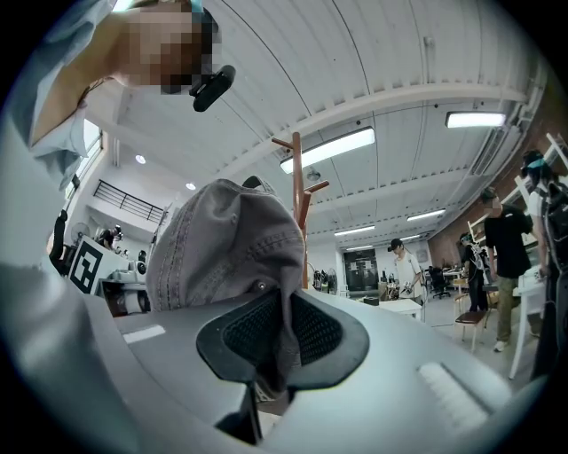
Input: Using depth, how far is the spot at pixel (390, 153) from the spot at pixel (192, 123) (m)? Answer in a sentence.
Output: A straight line from the spot at pixel (390, 153) to the spot at pixel (192, 123) would be 3.00 m long.
Input: Looking at this photo, is the spot at pixel (290, 142) or the spot at pixel (289, 285) farther from where the picture was taken? Answer in a sentence.
Output: In this photo, of the spot at pixel (290, 142) and the spot at pixel (289, 285), the more distant one is the spot at pixel (290, 142).
Input: Camera-to-spot at pixel (192, 123) range (m)? Answer in a sentence.
Output: The range from the camera to the spot at pixel (192, 123) is 1.37 m.
